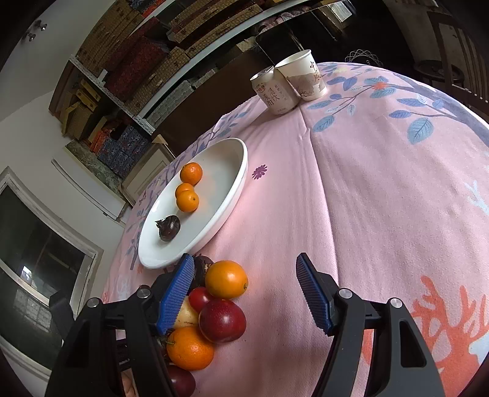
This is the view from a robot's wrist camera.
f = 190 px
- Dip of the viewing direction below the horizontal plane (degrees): 33
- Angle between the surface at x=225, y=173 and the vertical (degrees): 88
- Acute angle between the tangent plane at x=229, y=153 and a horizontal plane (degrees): 35
